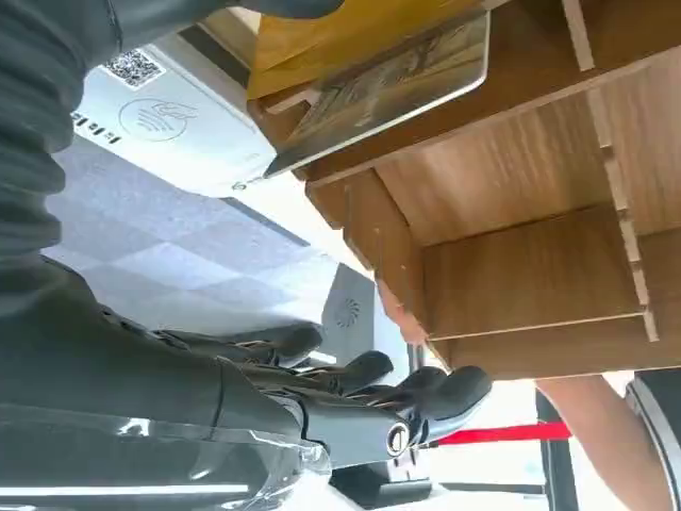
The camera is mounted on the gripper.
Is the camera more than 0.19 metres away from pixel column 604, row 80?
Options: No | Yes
No
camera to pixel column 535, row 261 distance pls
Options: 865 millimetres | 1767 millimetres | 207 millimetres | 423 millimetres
207 millimetres
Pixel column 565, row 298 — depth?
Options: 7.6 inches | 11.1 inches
7.6 inches
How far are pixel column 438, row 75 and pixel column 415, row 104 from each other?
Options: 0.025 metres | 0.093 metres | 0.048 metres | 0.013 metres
0.013 metres
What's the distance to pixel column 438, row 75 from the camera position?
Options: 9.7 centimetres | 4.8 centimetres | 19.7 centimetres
9.7 centimetres
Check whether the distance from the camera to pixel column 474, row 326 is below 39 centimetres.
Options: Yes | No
Yes
